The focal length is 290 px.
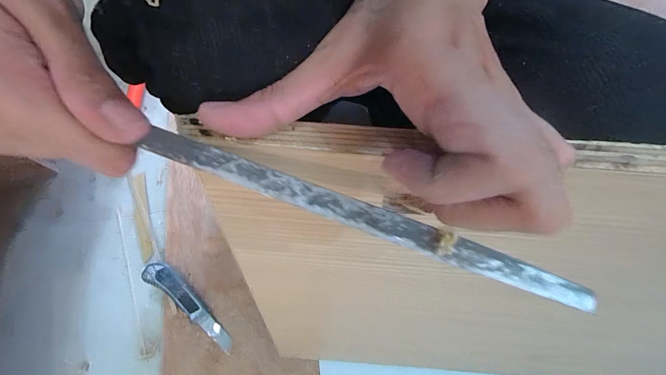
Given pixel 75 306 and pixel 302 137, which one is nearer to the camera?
pixel 302 137

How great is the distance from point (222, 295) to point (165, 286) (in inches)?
3.20

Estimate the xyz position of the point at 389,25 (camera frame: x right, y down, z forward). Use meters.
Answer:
(0.020, -0.057, 0.103)

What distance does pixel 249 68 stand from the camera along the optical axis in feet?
0.39

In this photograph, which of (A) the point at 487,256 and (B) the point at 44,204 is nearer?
(A) the point at 487,256

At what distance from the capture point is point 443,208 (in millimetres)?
97

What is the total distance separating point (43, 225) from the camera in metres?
0.51

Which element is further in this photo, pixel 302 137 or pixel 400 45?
pixel 302 137

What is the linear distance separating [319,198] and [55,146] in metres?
0.10

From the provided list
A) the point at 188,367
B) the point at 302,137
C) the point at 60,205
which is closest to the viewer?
the point at 302,137

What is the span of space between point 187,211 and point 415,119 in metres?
0.49

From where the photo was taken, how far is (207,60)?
0.385ft

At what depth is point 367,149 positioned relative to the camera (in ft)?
0.39

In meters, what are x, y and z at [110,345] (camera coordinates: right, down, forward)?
(-0.338, 0.239, 0.445)

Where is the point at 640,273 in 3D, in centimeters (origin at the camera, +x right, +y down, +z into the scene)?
(20.8, 5.8, 19.8)

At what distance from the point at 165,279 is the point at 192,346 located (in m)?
0.10

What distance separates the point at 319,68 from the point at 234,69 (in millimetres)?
35

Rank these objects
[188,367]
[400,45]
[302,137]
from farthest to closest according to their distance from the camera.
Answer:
[188,367] > [302,137] > [400,45]

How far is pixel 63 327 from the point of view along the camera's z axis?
44.7 centimetres

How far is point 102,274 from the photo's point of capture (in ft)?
1.57

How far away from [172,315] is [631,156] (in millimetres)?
520

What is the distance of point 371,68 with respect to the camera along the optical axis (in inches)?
4.03

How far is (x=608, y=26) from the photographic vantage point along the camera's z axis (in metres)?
0.17
